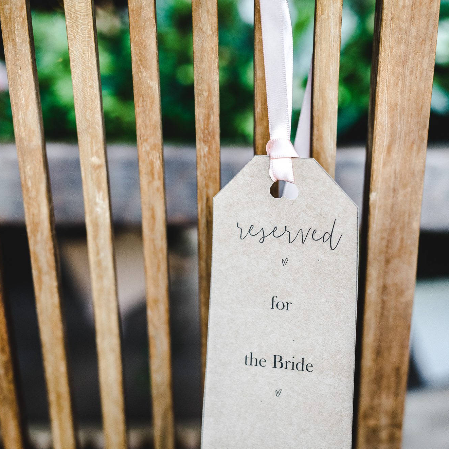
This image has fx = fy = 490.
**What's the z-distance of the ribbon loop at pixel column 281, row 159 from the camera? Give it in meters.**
Approximately 0.185 meters

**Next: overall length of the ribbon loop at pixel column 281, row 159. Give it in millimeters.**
Approximately 16 millimeters

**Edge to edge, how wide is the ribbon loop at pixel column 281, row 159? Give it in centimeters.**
Approximately 1.1 centimeters

